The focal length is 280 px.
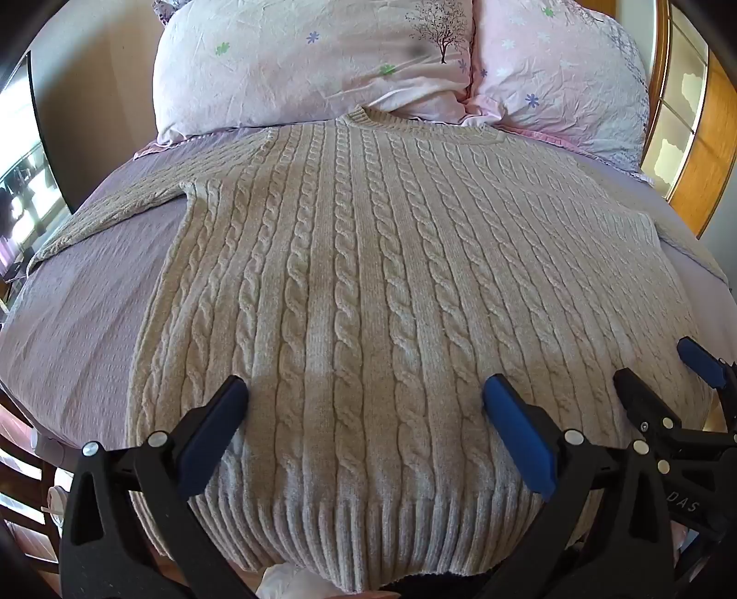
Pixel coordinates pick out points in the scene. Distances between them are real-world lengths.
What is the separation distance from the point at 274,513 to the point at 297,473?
19 millimetres

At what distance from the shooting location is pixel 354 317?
0.427ft

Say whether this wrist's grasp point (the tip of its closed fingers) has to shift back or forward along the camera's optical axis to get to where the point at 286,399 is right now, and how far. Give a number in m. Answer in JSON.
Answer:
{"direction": "back", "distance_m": 0.026}

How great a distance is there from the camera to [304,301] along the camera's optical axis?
0.441ft

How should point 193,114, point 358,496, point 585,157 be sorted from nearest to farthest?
point 358,496 < point 193,114 < point 585,157

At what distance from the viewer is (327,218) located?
6.98 inches

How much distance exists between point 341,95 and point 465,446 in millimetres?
412

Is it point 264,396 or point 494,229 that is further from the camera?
point 494,229

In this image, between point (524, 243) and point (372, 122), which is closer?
point (524, 243)

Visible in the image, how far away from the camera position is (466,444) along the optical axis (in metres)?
0.10

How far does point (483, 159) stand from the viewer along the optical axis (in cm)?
25.5

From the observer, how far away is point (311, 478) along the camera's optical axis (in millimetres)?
87

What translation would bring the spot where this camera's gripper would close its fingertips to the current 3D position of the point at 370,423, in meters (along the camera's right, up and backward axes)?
(0.002, -0.011, 0.030)

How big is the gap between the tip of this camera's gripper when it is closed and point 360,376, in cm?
1.9

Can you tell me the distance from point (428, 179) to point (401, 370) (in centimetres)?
17.0

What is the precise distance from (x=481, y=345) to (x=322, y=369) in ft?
0.23

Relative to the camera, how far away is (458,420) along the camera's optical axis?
0.330ft

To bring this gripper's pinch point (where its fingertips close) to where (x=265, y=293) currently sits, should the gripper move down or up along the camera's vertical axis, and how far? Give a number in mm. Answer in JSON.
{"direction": "up", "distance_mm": 39}

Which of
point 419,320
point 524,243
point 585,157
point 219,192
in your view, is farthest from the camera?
point 585,157

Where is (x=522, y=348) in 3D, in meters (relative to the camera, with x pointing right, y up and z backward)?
(0.075, -0.022, -0.120)

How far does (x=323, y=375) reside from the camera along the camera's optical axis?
0.367 feet

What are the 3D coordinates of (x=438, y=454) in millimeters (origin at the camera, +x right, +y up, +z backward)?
(27, -57, -93)

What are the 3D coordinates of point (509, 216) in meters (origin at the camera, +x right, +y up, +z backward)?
(0.109, 0.066, -0.189)

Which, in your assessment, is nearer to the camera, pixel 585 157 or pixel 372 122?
pixel 372 122

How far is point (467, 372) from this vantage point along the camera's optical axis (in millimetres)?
114

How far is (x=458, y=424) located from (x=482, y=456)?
17mm

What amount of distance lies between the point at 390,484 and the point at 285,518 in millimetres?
41
